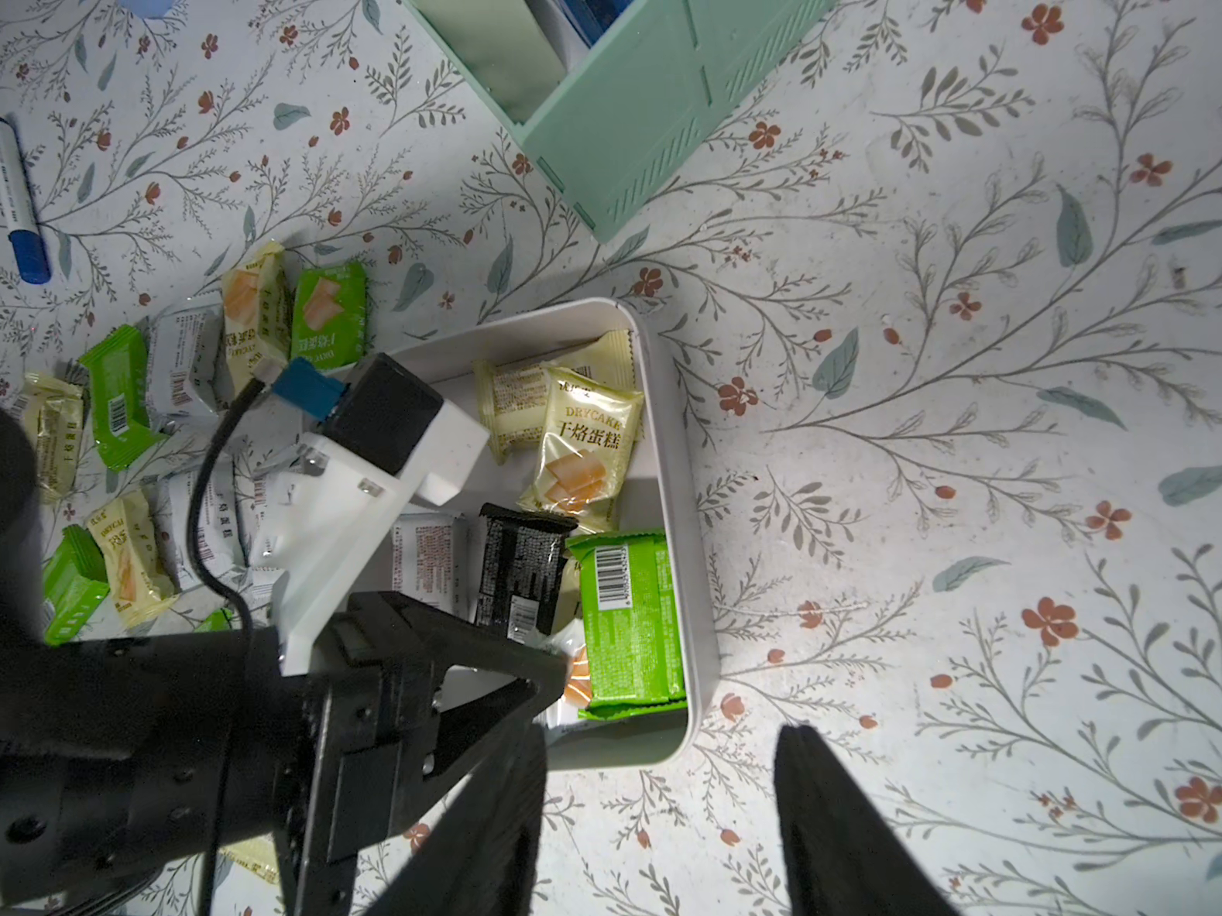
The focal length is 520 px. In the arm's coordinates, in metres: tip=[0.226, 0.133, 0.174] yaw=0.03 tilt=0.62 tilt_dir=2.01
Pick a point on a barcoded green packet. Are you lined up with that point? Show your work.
Barcoded green packet: at (633, 619)
Spot straight below the gripper: (760, 600)
Offset right in the image ~ -0.052 m
Offset up in the image ~ -0.004 m
Image right, in the arm's axes = (cos(yaw), sin(yaw)) = (cos(0.03), sin(0.03)) = (1.000, 0.030)
Image up, in the arm's axes = (-sin(yaw), cos(yaw)) = (-0.030, 1.000)
Move = offset right * image right + offset up * image up = -0.052 * (1.000, 0.030) + (-0.004) * (-0.030, 1.000) = (-0.052, -0.006) m
Target = tip + move = (0.226, 0.133) + (-0.052, -0.006) = (0.174, 0.127) m
Distance to move = sqrt((-0.052)**2 + (-0.006)**2) = 0.052 m
Lined up (within 0.02 m)? 0.052 >= 0.02, so no
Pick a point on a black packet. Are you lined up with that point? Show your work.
Black packet: at (519, 574)
Spot straight below the gripper: (760, 600)
Offset right in the image ~ -0.122 m
Offset up in the image ~ 0.010 m
Image right, in the arm's axes = (cos(yaw), sin(yaw)) = (cos(0.03), sin(0.03)) = (1.000, 0.030)
Image up, in the arm's axes = (-sin(yaw), cos(yaw)) = (-0.030, 1.000)
Move = offset right * image right + offset up * image up = -0.122 * (1.000, 0.030) + 0.010 * (-0.030, 1.000) = (-0.122, 0.006) m
Target = tip + move = (0.226, 0.133) + (-0.122, 0.006) = (0.104, 0.139) m
Distance to move = sqrt((-0.122)**2 + 0.006**2) = 0.122 m
Lined up (within 0.02 m)? 0.122 >= 0.02, so no
